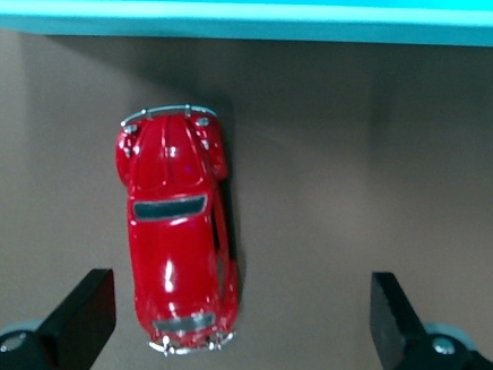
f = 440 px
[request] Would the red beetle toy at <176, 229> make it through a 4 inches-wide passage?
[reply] yes
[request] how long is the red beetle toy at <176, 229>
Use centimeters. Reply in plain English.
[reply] Taking its longest dimension, the red beetle toy at <176, 229> measures about 11.2 centimeters.
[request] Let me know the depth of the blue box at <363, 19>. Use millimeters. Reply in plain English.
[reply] Along the camera's viewing axis, the blue box at <363, 19> is 114 millimeters out.
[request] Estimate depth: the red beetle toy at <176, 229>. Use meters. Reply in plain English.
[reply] In this image, the depth of the red beetle toy at <176, 229> is roughly 0.183 meters.
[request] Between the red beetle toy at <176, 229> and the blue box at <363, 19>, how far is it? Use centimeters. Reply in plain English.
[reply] The Euclidean distance from the blue box at <363, 19> to the red beetle toy at <176, 229> measures 11.8 centimeters.
